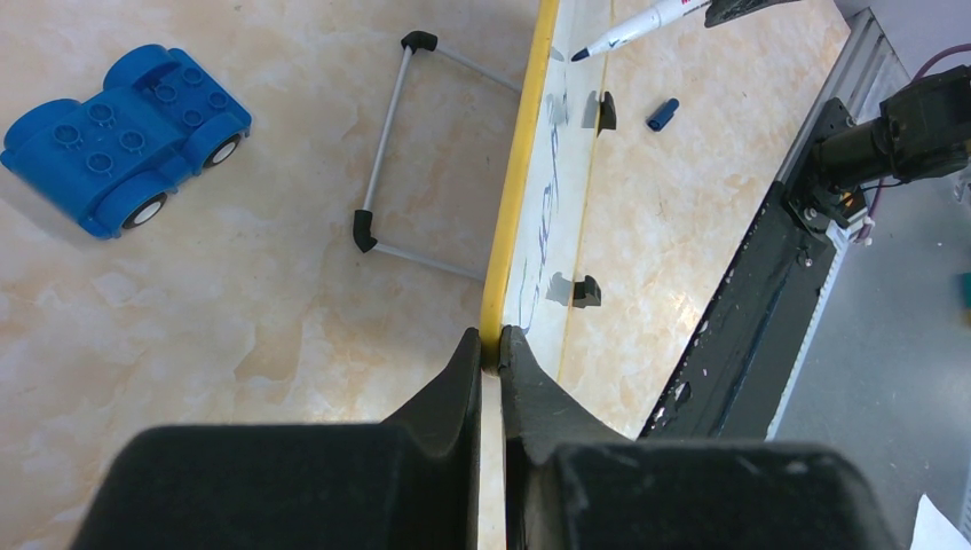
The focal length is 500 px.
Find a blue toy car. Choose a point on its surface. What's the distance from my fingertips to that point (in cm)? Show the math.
Where the fingertips would meet: at (493, 339), depth ≈ 14.9 cm
Blue toy car: at (119, 138), depth ≈ 21.7 cm
Ahead = object depth − fingertip depth = 21.7 − 14.9 = 6.8 cm
Right of the fingertips ≈ -16.6 cm
Down from the fingertips ≈ -8.0 cm
Distance = √(ahead² + right² + down²) = √(6.8² + (-16.6)² + (-8.0)²) = 19.6 cm
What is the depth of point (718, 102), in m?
0.498
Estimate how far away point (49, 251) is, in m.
0.230
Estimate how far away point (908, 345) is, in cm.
60.3
